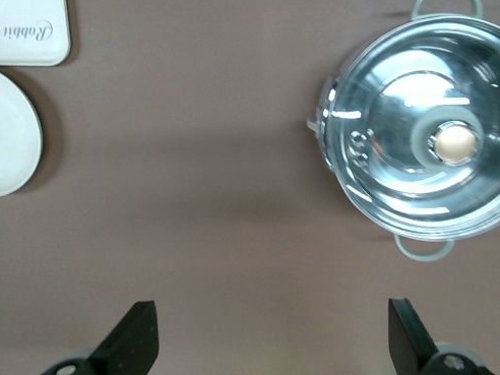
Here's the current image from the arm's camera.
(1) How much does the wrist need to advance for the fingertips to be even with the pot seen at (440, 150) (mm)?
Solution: 216
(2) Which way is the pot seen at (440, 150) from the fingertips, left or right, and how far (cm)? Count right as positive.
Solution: 14.7
